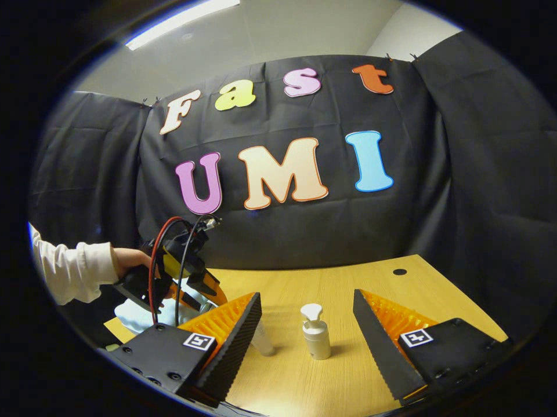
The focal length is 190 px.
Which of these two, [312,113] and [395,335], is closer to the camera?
[395,335]

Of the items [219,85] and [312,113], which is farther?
[219,85]

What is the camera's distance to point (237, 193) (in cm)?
87.1

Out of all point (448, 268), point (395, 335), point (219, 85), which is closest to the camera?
point (395, 335)

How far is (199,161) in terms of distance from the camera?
0.893 m

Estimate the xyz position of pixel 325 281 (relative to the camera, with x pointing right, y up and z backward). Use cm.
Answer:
(17.7, -32.4, -66.0)

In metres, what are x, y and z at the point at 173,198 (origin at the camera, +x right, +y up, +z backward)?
(-0.605, 0.071, -0.946)

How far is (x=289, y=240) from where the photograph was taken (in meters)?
0.839

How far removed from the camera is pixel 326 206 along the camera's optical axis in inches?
30.77

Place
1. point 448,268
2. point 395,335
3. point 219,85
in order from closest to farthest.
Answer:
1. point 395,335
2. point 448,268
3. point 219,85

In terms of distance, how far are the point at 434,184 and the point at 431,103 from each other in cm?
51.3

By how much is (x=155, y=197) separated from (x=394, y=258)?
1.373 metres

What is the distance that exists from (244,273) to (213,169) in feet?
1.970

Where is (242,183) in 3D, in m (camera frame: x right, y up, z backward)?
(-0.168, 0.130, -0.858)

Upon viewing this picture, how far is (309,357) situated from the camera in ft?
0.949

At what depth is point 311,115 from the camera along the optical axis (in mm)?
780

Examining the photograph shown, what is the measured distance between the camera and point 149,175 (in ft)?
3.162

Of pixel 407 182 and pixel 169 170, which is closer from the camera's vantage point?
pixel 407 182

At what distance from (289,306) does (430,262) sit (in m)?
0.726

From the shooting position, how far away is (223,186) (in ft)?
2.894

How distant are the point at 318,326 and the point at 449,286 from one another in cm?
48.7

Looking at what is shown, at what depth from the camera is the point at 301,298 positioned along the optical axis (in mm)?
574

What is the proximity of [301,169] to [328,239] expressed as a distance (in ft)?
1.207
